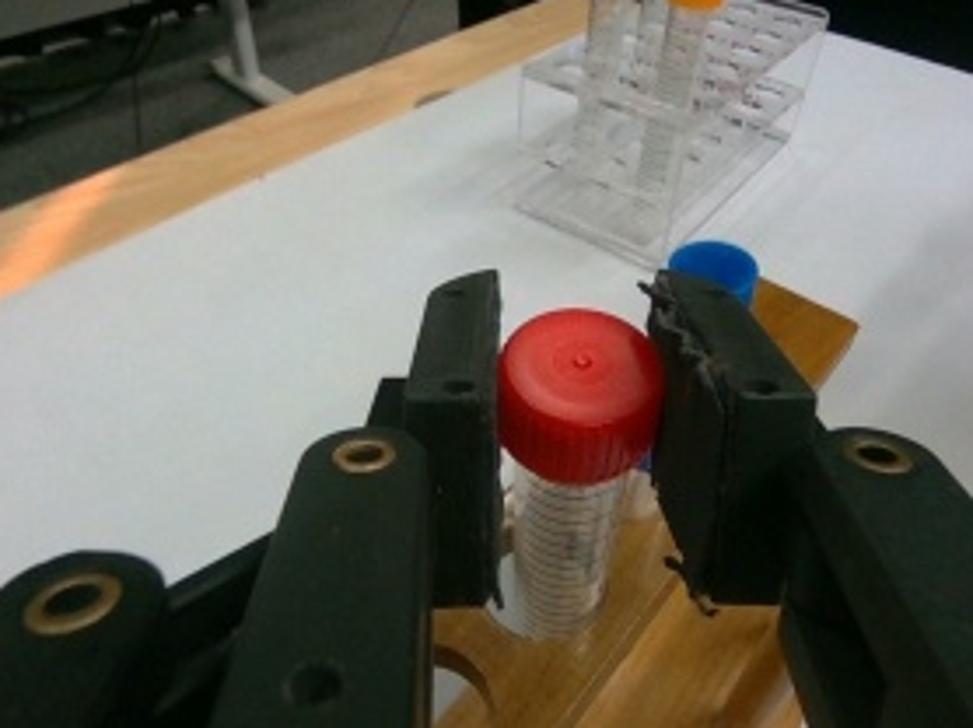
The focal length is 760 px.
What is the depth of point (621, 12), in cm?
32.5
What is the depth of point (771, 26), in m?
0.371
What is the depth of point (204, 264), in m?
0.333
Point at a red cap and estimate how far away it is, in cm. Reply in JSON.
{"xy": [579, 362], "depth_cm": 8.9}
